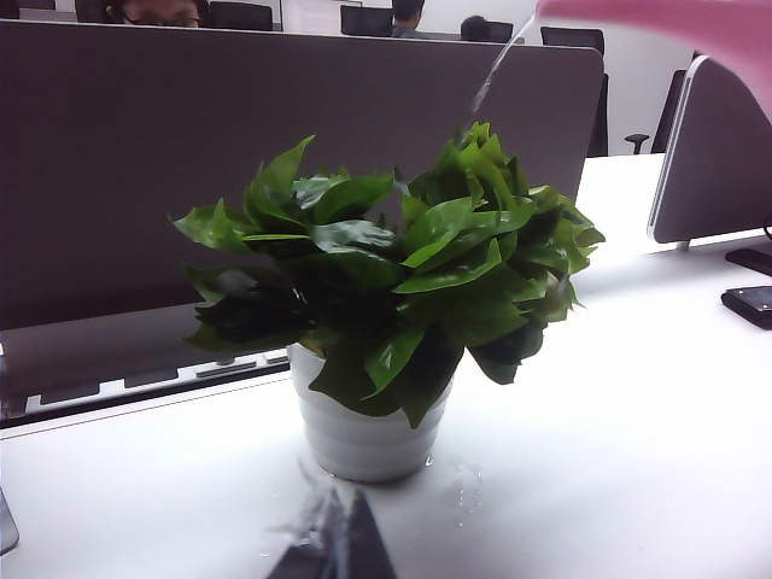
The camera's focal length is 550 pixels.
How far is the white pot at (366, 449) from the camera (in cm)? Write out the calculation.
Physical size ~ 12.0 cm
Edge pixels: (300, 405), (433, 441)
Size in the image = sqrt((433 - 300)**2 + (441 - 405)**2) = 138 px
Distance = focal length * physical size / size in the image = 550 * 12.0 / 138 = 47.8 cm
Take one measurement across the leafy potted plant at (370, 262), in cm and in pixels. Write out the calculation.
Physical size ~ 20.7 cm
Edge pixels: (267, 166), (500, 383)
Size in the image = sqrt((500 - 267)**2 + (383 - 166)**2) = 318 px
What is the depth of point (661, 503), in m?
0.469
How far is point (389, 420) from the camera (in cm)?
43.3
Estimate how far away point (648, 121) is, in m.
4.167
